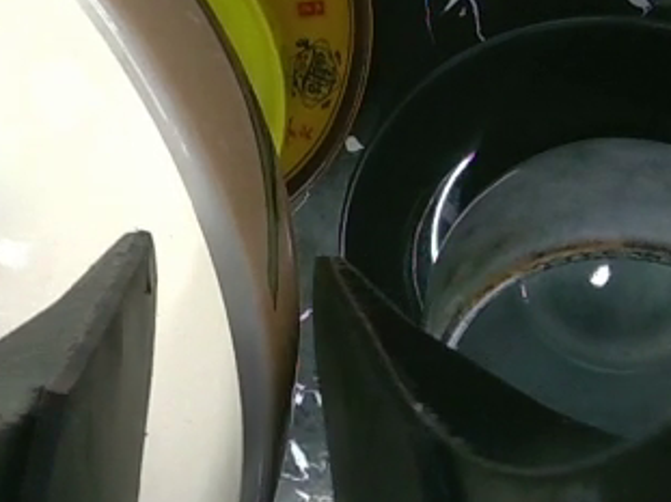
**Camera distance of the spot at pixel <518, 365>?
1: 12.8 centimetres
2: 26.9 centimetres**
2

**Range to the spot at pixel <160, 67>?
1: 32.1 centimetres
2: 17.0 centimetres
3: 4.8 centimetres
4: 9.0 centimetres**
4

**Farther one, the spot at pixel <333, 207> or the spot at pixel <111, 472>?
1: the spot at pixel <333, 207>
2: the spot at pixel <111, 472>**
1

